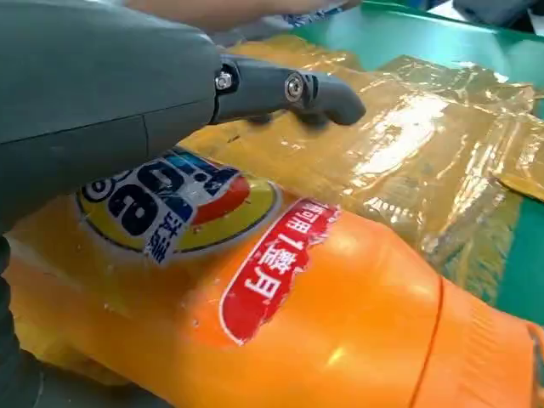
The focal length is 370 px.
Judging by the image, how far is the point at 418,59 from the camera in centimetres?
44.2

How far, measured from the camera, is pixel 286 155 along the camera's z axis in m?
0.26

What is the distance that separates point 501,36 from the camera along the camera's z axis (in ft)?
1.75

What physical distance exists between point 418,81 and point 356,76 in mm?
67

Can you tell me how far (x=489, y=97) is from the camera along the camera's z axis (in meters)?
0.36

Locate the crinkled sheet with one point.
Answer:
(437, 145)

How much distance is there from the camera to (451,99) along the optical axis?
13.97 inches

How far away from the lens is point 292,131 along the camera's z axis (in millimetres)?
287

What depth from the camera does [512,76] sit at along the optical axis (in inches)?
16.46

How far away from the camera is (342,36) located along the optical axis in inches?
19.35

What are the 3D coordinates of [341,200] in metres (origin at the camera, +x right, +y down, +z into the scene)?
(0.043, -0.002, 0.231)

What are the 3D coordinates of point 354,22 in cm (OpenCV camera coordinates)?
(12.1, -27.0, 54.3)
